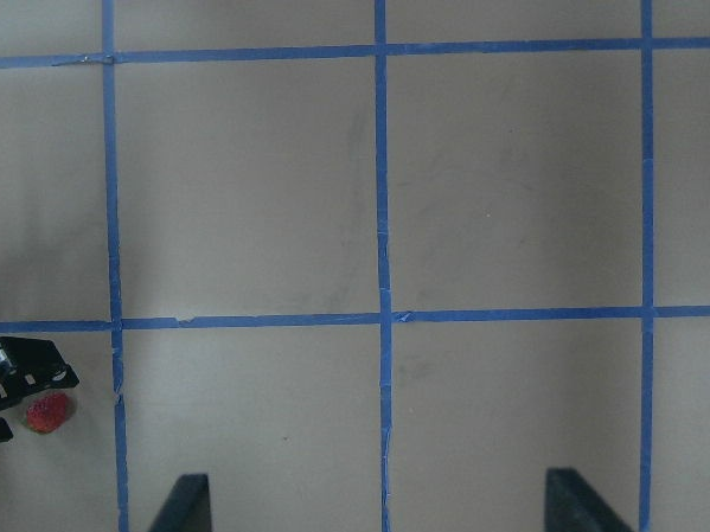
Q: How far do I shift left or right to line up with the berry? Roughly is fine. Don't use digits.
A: twenty-six centimetres left
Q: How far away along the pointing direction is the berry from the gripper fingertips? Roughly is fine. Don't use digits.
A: thirty centimetres
